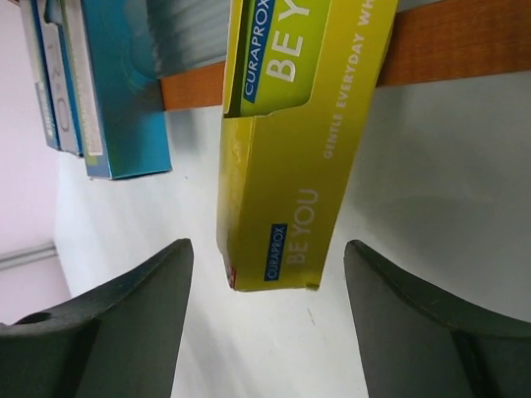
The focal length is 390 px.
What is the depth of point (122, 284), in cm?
9.8
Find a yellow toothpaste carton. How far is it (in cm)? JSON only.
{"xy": [311, 26], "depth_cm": 10.3}
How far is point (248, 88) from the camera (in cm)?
11.4
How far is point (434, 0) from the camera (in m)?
0.106
